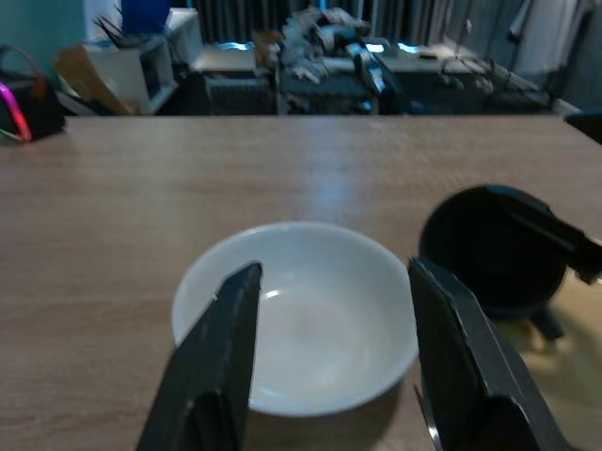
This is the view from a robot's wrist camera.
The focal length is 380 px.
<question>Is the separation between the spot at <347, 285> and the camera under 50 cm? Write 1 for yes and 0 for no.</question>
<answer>1</answer>
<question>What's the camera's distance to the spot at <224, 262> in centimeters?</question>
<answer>25.5</answer>
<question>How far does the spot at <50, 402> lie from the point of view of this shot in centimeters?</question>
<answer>21.3</answer>
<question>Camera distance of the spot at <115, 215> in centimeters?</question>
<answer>36.3</answer>
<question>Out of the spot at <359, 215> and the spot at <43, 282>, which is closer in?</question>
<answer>spot at <43, 282></answer>
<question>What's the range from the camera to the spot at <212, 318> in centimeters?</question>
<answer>7.9</answer>
